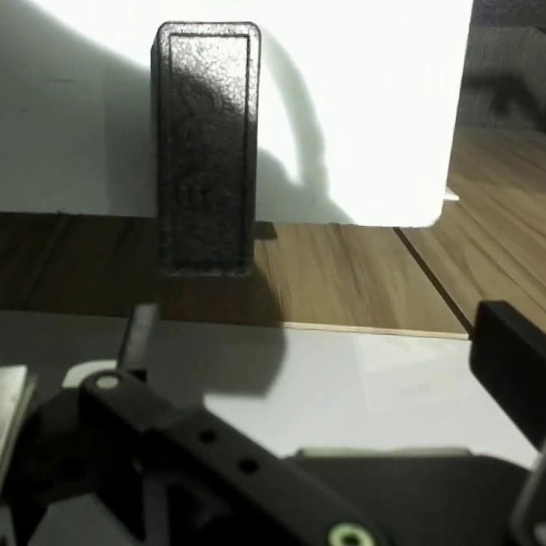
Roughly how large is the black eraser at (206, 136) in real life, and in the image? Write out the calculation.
True span ~ 12.0 cm
Endpoints: (206, 22), (206, 275)
Apparent span = 275 - 22 = 253 px
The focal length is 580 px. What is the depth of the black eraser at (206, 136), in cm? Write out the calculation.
Distance = focal length * true span / apparent span = 580 * 12.0 / 253 = 27.5 cm
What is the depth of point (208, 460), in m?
0.084
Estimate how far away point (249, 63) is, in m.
0.271
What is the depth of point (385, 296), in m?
0.586
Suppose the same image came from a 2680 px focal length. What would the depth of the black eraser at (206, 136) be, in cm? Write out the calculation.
Distance = focal length * true span / apparent span = 2680 * 12.0 / 253 = 127.1 cm
